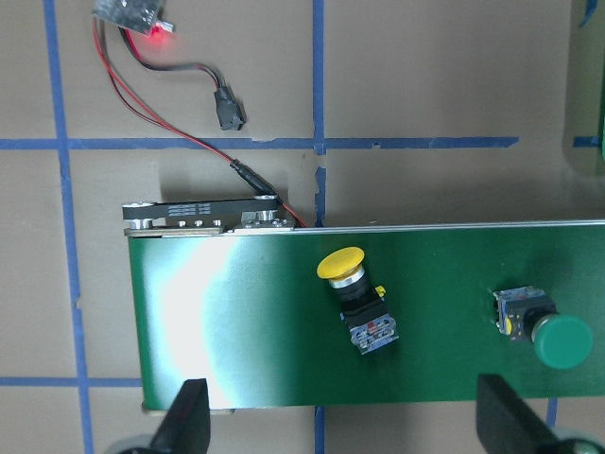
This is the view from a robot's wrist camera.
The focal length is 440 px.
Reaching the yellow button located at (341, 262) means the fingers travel 0.6 inches to the right, 0.4 inches up and 7.5 inches forward.
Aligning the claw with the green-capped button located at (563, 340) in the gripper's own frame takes 7.0 inches to the right and 1.7 inches down.
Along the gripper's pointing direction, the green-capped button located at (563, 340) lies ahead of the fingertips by 6.4 inches.
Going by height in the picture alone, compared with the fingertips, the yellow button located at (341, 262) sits higher.
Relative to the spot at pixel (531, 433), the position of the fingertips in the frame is higher.
